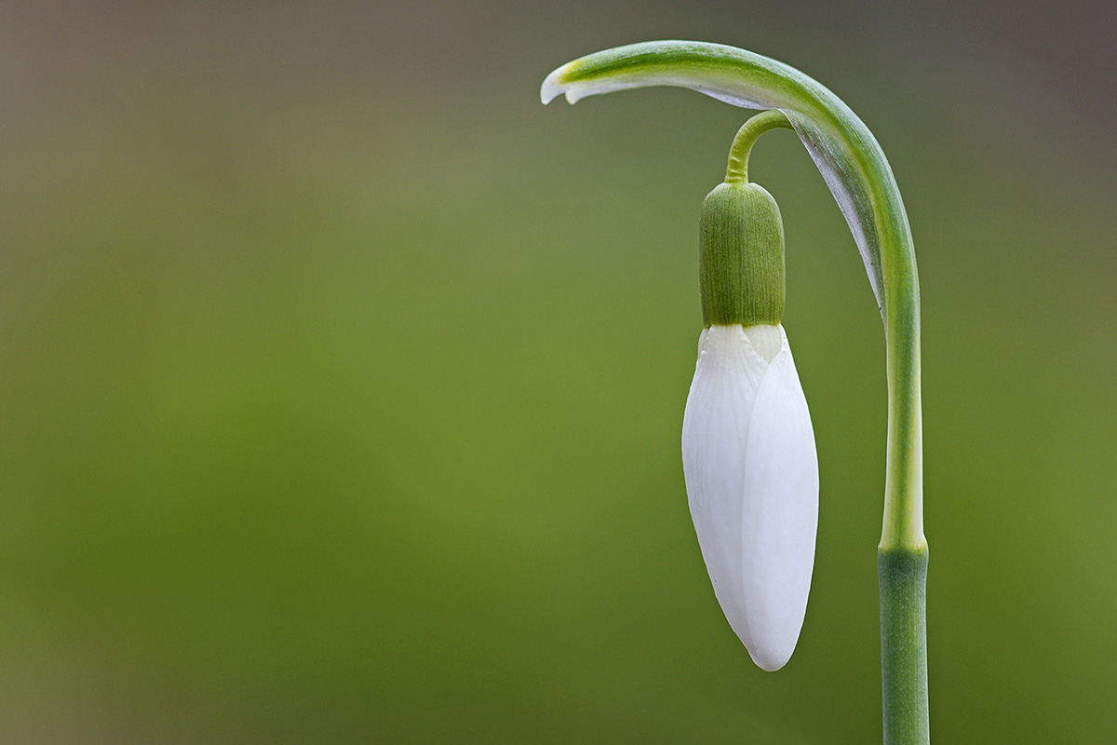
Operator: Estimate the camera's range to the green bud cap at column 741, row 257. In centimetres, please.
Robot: 9.0cm.
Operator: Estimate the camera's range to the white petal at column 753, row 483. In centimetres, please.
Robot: 8.8cm.
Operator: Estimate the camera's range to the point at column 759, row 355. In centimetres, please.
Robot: 9.0cm.
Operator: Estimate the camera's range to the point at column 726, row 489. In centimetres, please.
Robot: 8.8cm.
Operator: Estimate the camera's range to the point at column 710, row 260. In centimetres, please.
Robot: 9.0cm.
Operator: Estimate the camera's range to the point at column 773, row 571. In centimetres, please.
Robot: 8.8cm.
